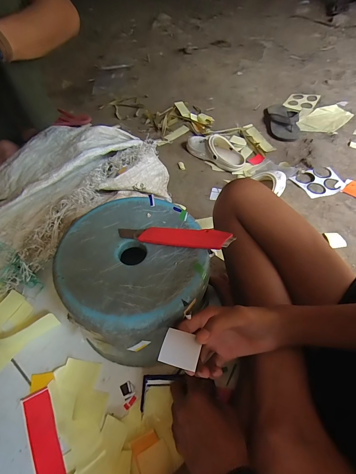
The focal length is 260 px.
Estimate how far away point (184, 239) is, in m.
0.392
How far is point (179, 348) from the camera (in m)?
0.299
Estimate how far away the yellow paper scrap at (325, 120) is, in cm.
111.6
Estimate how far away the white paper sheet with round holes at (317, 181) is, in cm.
86.8
